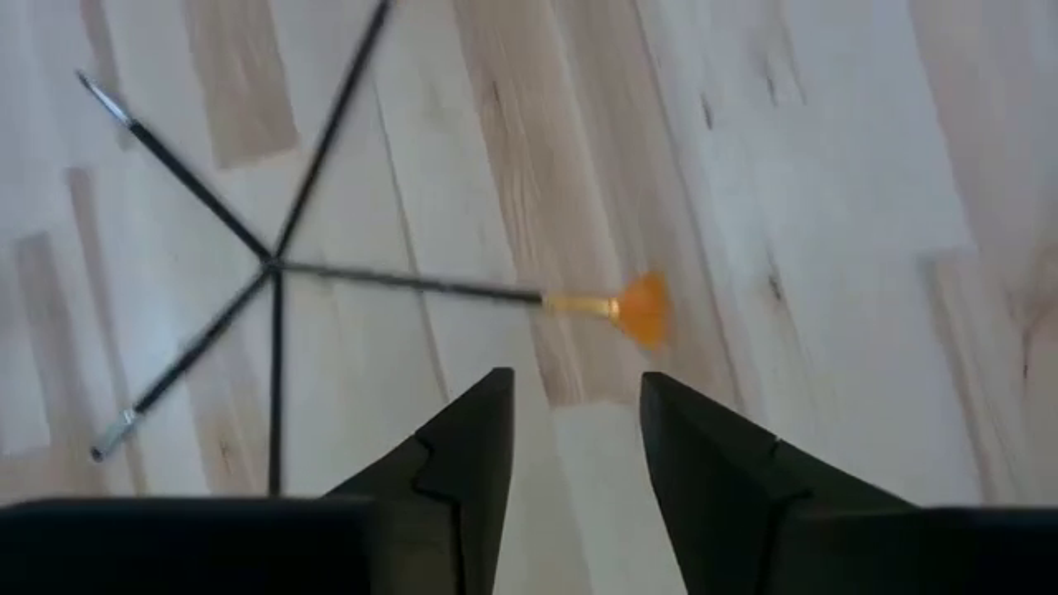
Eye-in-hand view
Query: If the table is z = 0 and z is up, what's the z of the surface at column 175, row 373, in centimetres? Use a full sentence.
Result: The surface at column 175, row 373 is 0.0 cm above the table.
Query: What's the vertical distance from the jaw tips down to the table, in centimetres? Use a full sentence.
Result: The tool tip's height over the table is 12.2 cm.
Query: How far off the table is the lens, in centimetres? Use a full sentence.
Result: The lens's height over the table is 23.1 cm.
